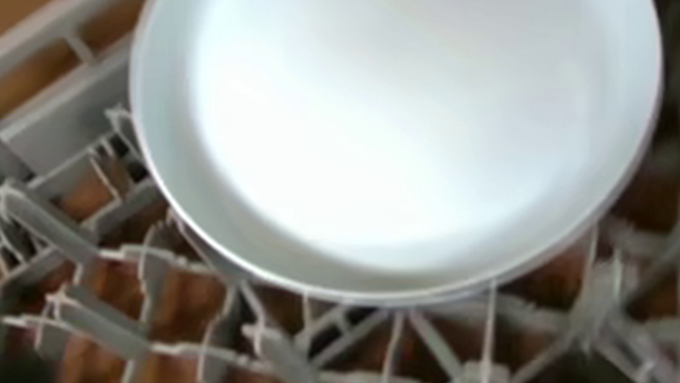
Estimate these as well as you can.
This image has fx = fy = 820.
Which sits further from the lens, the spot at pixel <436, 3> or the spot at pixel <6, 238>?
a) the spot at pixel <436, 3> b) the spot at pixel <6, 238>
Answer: b
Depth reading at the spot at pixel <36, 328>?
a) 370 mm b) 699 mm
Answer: a
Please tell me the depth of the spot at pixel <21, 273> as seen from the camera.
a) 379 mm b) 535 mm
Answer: a
